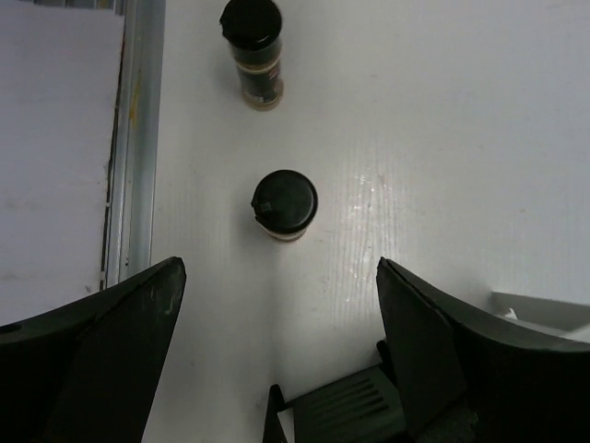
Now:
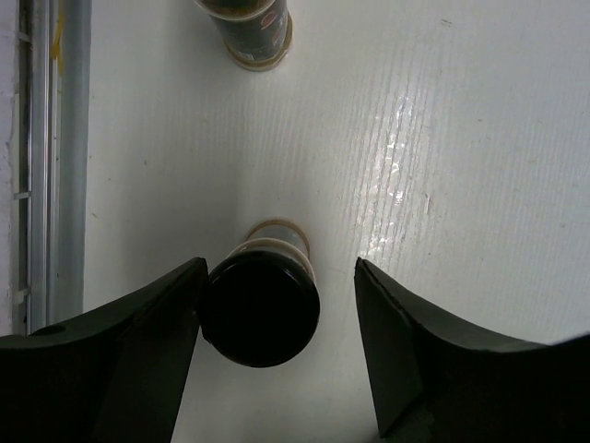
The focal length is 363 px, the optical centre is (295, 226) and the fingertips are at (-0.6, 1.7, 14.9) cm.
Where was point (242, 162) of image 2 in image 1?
[258, 166]
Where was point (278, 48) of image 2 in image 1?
[276, 95]
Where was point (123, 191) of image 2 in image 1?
[178, 193]
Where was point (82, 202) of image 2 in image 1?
[147, 208]
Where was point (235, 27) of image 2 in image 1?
[255, 77]
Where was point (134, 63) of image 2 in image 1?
[185, 113]
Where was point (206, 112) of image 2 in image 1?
[233, 137]
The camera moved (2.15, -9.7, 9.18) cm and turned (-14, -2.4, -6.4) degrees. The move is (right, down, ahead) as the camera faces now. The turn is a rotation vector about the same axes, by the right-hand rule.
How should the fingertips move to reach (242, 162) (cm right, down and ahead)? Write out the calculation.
In image 1: (258, 166)
Lens distortion: small
Corrected for the turn = (258, 166) rotated by (14, 2.4, 6.4) degrees = (284, 66)
Disparity in y = 66 - 162 = -96 px
Pixels from centre = 66 - 226 = -160 px
Depth = (focal length * move down - pixels from centre * move ahead) / disparity = (363 * (-9.7) - (-160) * 9.18) / (-96) = (-3521.1 - (-1468.8)) / (-96) = -2052.3 / (-96) = 21.4 cm
Right of the camera = (x - centre x) * depth / focal length = (242 - 295) * 21.4 / 363 = -3.1 cm
Down from the camera = (y - centre y) * depth / focal length = (162 - 226) * 21.4 / 363 = -3.8 cm
From the fingertips = (right, down, depth) - fingertips = (-3.1, -3.8, 21.4) - (-0.6, 1.7, 14.9) = (-2.5, -5.5, 6.5) cm
Between the fingers? no
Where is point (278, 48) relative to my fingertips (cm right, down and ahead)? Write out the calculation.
In image 1: (276, 95)
Lens distortion: small
Corrected for the turn = (276, 95) rotated by (14, 2.4, 6.4) degrees = (312, -18)
Disparity in y = -18 - 48 = -66 px
Pixels from centre = -18 - 226 = -244 px
Depth = (focal length * move down - pixels from centre * move ahead) / disparity = (363 * (-9.7) - (-244) * 9.18) / (-66) = (-3521.1 - (-2239.92)) / (-66) = -1281.18 / (-66) = 19.4 cm
Right of the camera = (x - centre x) * depth / focal length = (278 - 295) * 19.4 / 363 = -0.9 cm
Down from the camera = (y - centre y) * depth / focal length = (48 - 226) * 19.4 / 363 = -9.5 cm
From the fingertips = (right, down, depth) - fingertips = (-0.9, -9.5, 19.4) - (-0.6, 1.7, 14.9) = (-0.3, -11.2, 4.5) cm
Between the fingers? no
